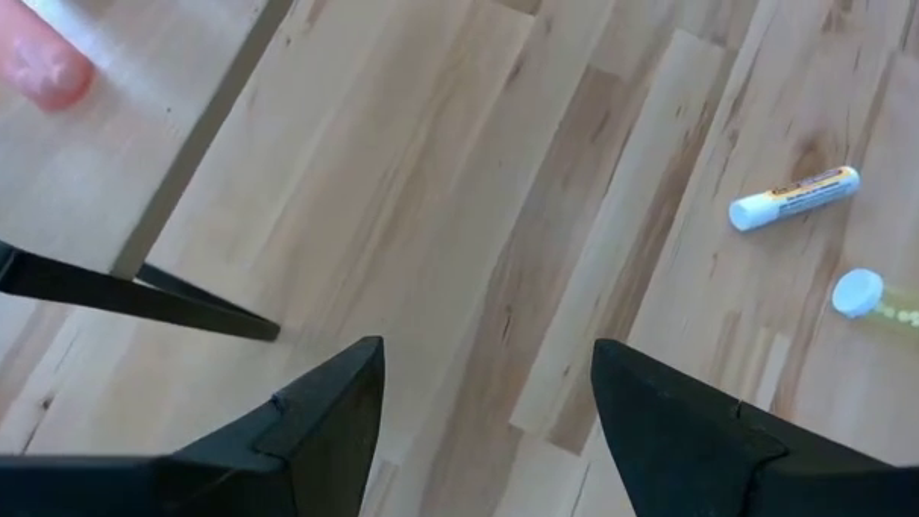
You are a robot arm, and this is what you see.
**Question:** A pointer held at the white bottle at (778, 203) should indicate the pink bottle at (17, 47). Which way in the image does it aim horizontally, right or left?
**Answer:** left

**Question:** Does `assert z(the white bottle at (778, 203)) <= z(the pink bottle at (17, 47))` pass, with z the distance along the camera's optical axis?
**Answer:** no

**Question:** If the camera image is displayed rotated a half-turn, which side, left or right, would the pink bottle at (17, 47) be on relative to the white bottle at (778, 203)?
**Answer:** right

